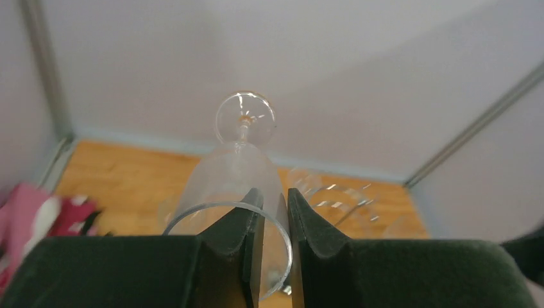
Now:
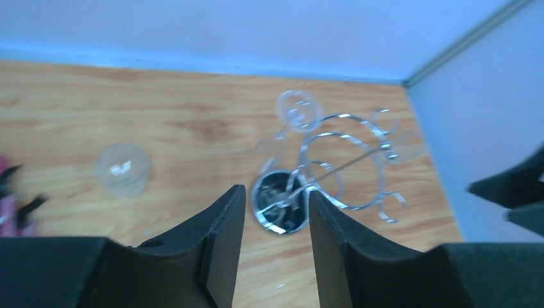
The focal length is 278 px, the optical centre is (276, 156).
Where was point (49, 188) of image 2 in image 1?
[119, 227]
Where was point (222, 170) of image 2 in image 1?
hidden
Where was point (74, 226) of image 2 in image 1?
hidden
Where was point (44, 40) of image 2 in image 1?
[138, 134]
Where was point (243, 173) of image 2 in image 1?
hidden
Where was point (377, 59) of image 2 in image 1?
[377, 161]
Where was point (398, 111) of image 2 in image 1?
[399, 205]
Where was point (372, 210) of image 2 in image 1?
hidden
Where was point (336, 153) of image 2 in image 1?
hidden
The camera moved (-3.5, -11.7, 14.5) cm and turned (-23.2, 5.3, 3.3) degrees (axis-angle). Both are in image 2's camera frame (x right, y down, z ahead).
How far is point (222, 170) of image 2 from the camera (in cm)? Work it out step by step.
Match in image 1: hidden, so can't triangulate
Depth ≈ 57.5 cm
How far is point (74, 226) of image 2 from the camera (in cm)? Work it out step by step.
Match in image 1: hidden, so can't triangulate
Depth ≈ 44.4 cm
